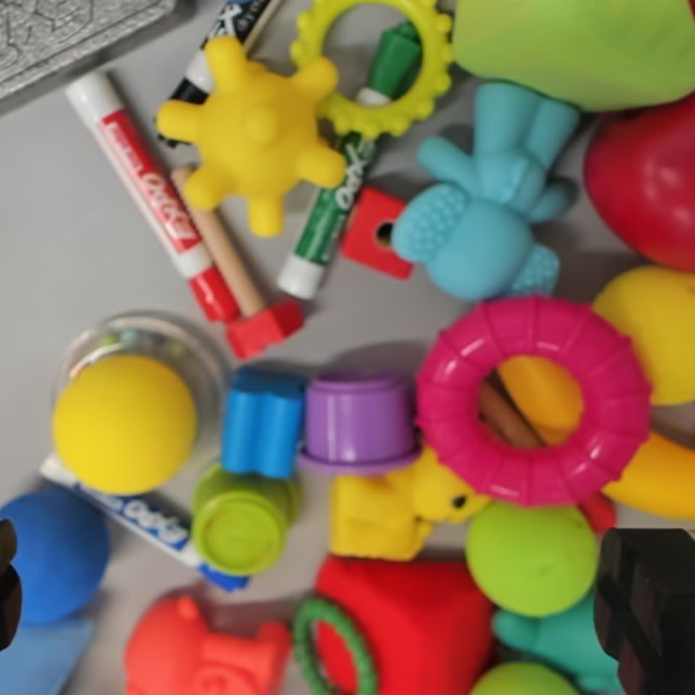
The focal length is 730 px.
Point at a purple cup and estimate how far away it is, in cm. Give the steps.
Pixel: (359, 433)
Opposite edges: (306, 422), (413, 422)
Size in the image = 413 - 306 = 107 px
Actual size ≈ 4.9 cm
Depth = focal length · actual size / size in the image = 730 · 4.9 / 107 = 33.4 cm
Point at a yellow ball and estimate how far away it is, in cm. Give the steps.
Pixel: (125, 419)
Opposite edges: (76, 474), (176, 374)
Size in the image = √((176 - 76)² + (474 - 374)²) = 141 px
Actual size ≈ 6.0 cm
Depth = focal length · actual size / size in the image = 730 · 6.0 / 141 = 31.1 cm
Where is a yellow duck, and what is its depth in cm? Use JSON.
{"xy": [382, 514], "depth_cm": 34.9}
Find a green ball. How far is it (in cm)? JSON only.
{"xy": [530, 556], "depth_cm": 33.8}
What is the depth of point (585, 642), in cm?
36.4
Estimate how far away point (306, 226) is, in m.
0.329
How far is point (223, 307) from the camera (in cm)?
33.5
